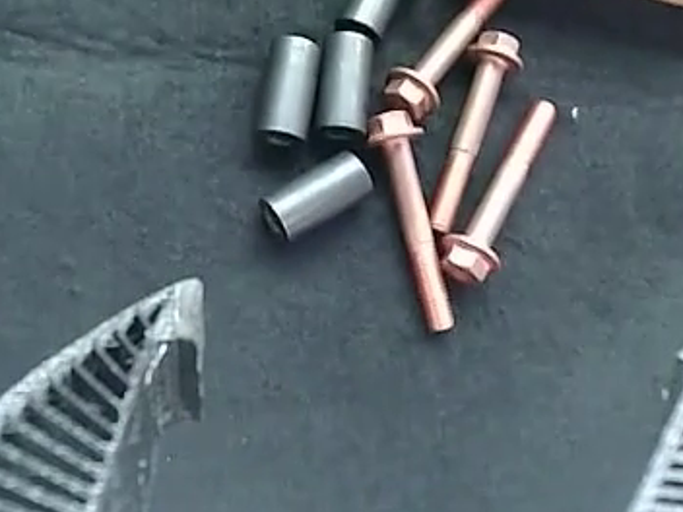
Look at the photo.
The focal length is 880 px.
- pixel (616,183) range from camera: 13.4 inches
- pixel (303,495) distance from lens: 11.2 inches
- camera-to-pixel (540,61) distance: 13.5 inches
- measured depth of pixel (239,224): 11.7 inches
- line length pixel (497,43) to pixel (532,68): 1.2 inches
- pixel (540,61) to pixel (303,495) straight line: 7.3 inches
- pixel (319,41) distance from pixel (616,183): 4.9 inches
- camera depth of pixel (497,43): 12.5 inches
